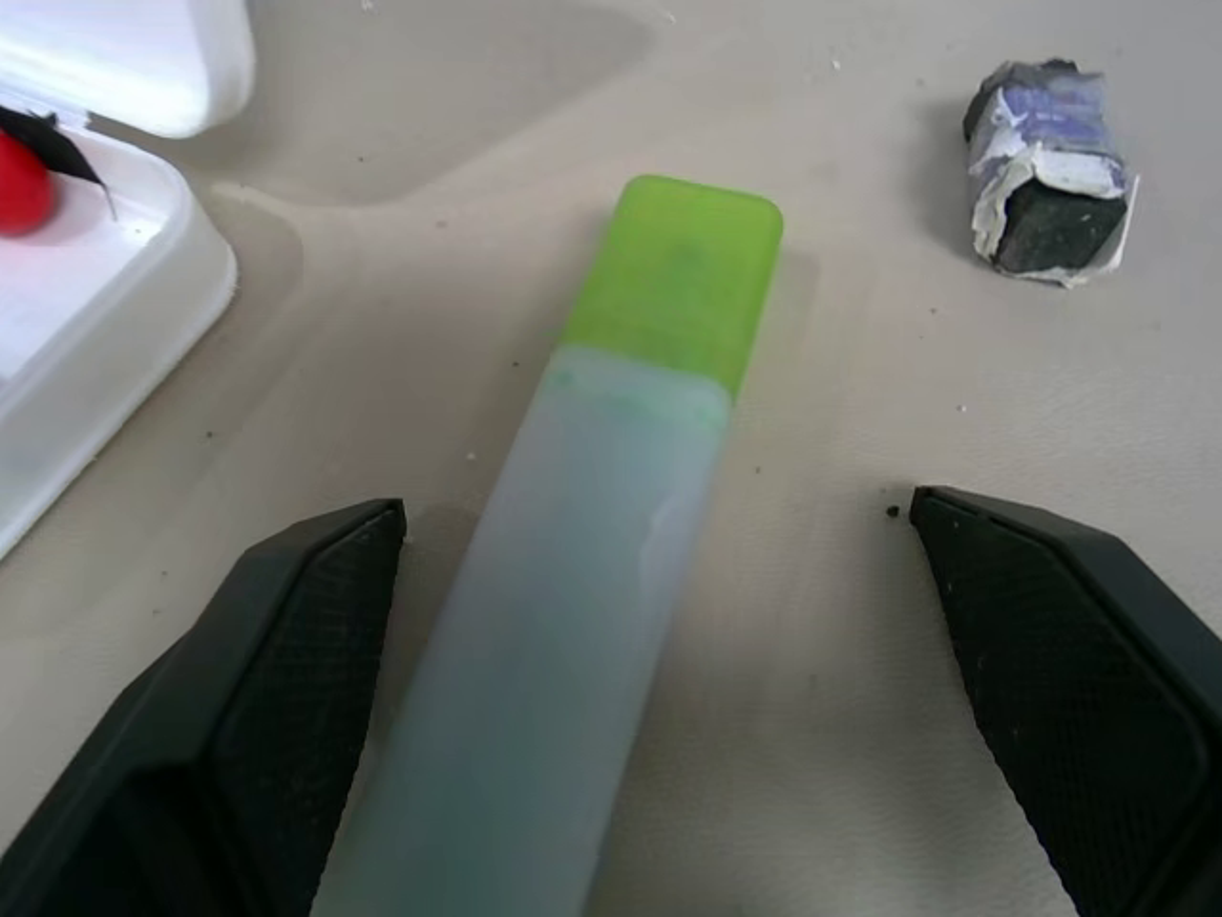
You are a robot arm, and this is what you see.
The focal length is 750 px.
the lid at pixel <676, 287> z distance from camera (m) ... 0.10
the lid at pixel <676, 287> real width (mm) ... 24
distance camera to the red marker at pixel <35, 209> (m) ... 0.12
